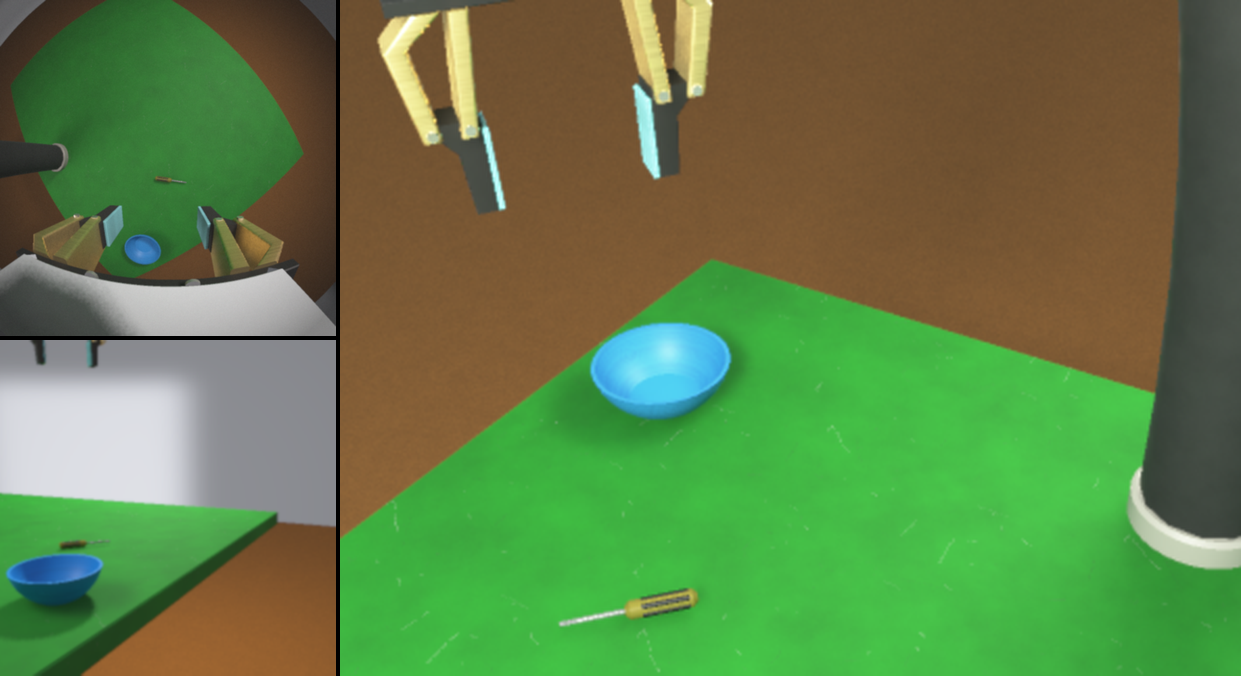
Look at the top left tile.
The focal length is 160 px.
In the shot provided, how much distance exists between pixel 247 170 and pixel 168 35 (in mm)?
502

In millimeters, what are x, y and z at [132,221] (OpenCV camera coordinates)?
(-104, 154, 432)

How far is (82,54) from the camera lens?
1.319 ft

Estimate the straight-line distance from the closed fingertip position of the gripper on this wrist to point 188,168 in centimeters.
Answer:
29.6

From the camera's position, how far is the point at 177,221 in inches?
16.90

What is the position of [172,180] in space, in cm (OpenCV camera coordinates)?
(1.3, 3.2, 41.5)

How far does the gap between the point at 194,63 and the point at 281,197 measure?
5.117 ft

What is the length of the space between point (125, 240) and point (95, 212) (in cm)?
12.5

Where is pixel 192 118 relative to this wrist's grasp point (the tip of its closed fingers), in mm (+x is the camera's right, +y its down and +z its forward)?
(75, -178, 278)

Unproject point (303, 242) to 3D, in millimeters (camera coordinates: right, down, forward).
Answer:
(1770, 965, 1344)

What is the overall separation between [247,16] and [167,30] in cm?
201.1

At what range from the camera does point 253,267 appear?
66 millimetres

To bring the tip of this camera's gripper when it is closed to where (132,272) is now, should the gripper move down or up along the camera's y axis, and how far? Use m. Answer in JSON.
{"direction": "down", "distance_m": 0.313}

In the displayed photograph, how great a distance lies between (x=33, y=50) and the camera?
1.257 m

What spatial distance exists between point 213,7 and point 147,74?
2.025 meters

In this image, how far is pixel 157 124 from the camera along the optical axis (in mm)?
414

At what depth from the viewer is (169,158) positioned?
0.419m

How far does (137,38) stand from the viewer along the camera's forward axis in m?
0.396

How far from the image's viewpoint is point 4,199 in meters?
1.401

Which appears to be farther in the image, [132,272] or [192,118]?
[132,272]

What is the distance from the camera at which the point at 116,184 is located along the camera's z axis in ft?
1.398

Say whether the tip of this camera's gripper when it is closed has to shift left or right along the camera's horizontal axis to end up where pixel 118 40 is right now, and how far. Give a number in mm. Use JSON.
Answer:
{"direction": "left", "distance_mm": 162}

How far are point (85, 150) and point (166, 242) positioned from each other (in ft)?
1.196
